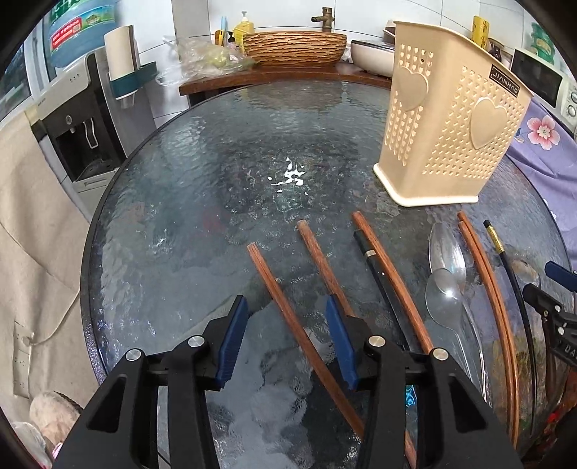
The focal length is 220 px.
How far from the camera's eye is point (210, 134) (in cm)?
26.4

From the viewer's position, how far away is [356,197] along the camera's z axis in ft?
0.603

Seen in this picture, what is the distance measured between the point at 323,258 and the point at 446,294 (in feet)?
0.292

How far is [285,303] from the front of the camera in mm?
130

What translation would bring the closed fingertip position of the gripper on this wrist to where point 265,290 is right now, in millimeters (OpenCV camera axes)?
(-14, -5, 5)

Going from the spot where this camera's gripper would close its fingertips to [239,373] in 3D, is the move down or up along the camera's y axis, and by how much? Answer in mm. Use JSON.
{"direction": "down", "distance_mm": 38}

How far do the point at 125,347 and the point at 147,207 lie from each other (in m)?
0.132

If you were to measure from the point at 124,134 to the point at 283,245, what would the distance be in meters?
0.716

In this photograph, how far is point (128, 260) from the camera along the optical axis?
5.82 inches

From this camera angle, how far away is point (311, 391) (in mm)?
99

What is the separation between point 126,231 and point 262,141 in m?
0.181

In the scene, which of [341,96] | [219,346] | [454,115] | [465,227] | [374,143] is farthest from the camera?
[341,96]

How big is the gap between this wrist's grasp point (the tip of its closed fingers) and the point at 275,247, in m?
0.040

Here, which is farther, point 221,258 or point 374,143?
point 374,143

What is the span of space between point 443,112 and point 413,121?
2.8cm

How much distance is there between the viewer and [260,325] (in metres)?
0.122

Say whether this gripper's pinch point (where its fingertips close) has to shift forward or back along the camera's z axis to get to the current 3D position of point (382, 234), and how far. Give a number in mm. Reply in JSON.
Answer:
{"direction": "forward", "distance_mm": 29}

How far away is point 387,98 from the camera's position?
15.52 inches

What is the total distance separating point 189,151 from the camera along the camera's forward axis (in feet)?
0.787

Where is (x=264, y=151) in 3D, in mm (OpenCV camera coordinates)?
(-26, -101, 230)

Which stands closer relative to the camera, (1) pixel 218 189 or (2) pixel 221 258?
(2) pixel 221 258

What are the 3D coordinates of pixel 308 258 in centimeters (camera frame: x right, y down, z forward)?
(1.3, 1.1, 14.8)

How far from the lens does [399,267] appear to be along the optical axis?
143 millimetres

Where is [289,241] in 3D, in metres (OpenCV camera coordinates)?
(0.001, -0.001, 0.157)

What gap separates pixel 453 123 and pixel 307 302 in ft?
0.530

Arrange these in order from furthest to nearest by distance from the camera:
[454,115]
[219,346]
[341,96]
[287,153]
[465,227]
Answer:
[341,96] > [287,153] > [465,227] > [454,115] > [219,346]

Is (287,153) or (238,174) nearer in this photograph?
(238,174)
